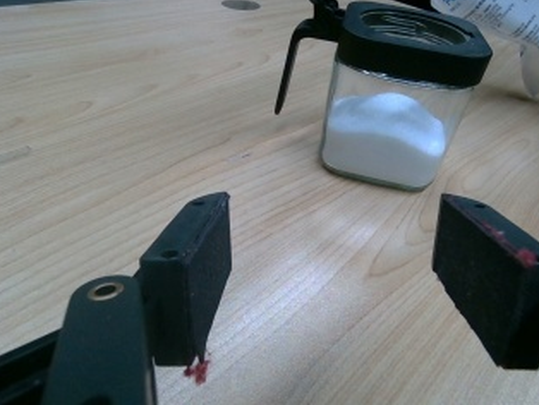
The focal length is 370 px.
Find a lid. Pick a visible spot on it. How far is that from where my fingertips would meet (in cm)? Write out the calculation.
Where the fingertips would meet: at (329, 224), depth: about 11.4 cm
Lid: at (416, 45), depth: about 16.8 cm
Ahead = object depth - fingertip depth = 16.8 - 11.4 = 5.4 cm
Right of the fingertips: about 4.4 cm
Down from the fingertips: about -7.7 cm
Distance = sqrt(ahead^2 + right^2 + down^2) = sqrt(5.4^2 + 4.4^2 + (-7.7)^2) = 10.4 cm
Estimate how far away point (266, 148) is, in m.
0.239
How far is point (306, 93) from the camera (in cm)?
30.5
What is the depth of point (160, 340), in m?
0.072
